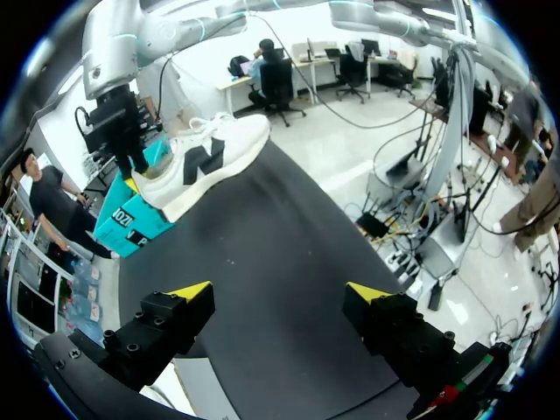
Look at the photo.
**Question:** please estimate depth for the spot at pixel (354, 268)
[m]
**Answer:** 0.319

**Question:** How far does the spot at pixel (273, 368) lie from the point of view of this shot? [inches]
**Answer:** 9.3

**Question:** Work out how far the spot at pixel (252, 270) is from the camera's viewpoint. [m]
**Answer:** 0.363

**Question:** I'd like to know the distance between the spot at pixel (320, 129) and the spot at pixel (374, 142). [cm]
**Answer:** 69.9

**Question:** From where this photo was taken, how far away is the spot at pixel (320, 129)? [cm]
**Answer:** 213.0

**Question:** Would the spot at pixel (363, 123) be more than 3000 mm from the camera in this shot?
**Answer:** no

